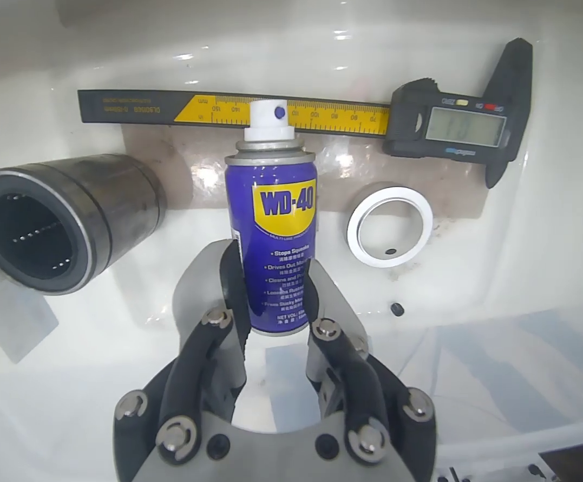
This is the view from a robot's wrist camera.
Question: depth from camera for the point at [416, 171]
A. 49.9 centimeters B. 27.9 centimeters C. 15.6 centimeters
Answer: C.

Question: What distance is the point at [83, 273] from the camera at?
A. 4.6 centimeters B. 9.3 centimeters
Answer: B.

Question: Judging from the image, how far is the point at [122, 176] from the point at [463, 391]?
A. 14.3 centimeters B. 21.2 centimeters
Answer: B.

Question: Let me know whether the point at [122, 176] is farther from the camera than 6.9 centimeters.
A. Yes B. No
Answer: A.

